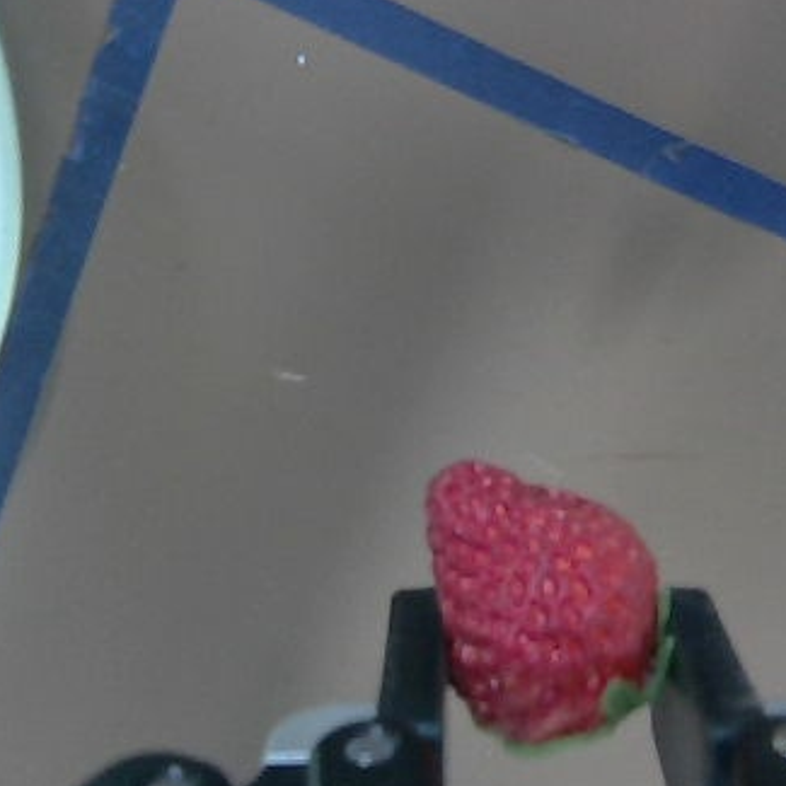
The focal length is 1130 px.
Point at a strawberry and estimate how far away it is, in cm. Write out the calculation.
Position in the image: (545, 574)
Edge pixels: (441, 611), (656, 580)
Apparent size = √((656 − 441)² + (611 − 580)²) = 217 px
Physical size ≈ 2.9 cm
Distance from the camera = focal length × physical size ÷ apparent size = 1130 × 2.9 ÷ 217 = 15.1 cm
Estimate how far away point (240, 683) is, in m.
0.274
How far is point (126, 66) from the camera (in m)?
0.203
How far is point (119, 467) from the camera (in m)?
0.244
